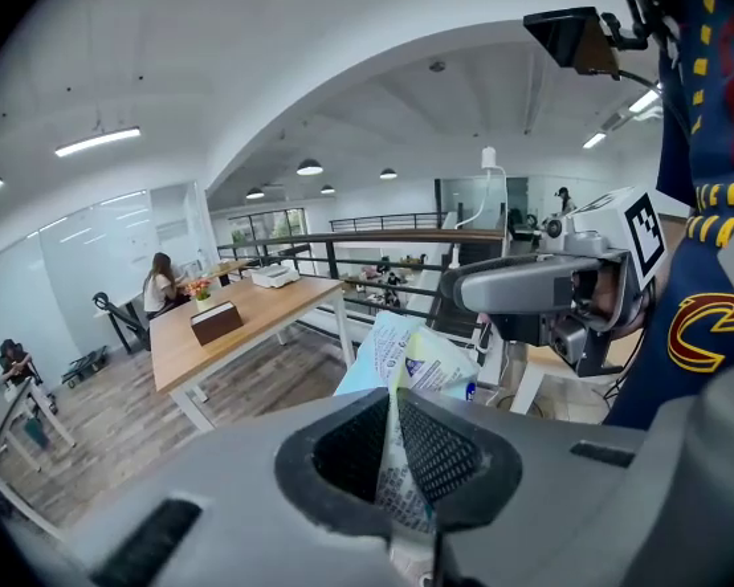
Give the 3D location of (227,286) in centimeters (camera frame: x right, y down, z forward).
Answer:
(-101.3, -4.6, 131.8)

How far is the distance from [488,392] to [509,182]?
578.4cm

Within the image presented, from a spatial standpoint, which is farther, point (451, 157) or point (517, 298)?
point (451, 157)

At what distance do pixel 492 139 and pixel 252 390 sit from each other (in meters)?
6.73

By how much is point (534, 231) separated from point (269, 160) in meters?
5.94

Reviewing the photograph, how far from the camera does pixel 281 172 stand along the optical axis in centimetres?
516.8

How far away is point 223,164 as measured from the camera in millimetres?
2261

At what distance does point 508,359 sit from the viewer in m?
1.19

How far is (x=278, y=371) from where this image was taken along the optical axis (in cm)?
155.9

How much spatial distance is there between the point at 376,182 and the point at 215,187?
453.3 cm

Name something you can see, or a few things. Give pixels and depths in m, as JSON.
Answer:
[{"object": "packet", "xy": [411, 361], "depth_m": 0.117}]

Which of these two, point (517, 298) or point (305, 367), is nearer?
point (517, 298)

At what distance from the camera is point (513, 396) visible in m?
0.93

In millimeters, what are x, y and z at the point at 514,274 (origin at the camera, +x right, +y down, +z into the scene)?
(89, -11, 102)

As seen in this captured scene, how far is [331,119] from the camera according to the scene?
10.784ft

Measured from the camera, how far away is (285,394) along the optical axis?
4.391 ft

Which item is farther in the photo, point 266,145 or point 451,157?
point 451,157

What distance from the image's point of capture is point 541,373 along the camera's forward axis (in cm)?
37.2
